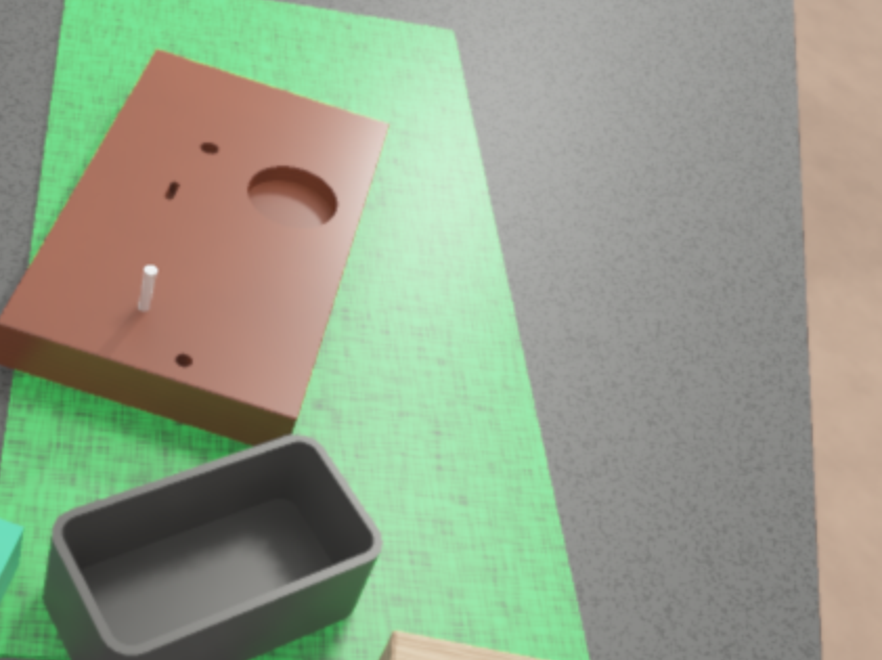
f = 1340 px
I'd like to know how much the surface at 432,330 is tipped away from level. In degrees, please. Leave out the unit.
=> 0
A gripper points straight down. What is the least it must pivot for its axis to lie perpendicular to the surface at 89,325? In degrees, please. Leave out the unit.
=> 0
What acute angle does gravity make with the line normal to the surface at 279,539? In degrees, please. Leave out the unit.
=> 0
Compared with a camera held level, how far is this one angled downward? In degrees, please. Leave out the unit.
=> 43
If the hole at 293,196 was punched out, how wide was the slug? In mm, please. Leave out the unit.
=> 42
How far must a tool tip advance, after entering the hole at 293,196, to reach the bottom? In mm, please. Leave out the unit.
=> 9
